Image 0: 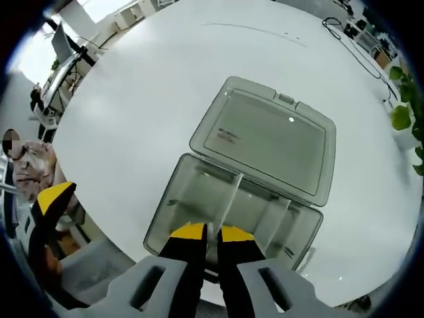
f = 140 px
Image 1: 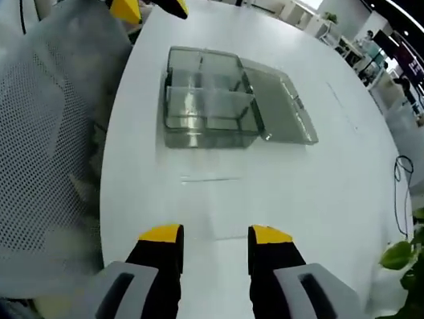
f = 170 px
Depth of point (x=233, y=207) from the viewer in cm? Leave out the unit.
19.5
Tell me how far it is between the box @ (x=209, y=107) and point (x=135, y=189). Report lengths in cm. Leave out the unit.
13.9
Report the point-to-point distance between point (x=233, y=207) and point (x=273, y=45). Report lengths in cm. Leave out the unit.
49.8
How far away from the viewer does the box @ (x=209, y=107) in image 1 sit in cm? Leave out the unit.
21.9
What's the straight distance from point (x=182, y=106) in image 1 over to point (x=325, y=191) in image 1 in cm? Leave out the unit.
26.4
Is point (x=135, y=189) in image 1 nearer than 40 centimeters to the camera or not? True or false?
True
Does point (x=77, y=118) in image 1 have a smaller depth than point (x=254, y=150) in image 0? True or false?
False
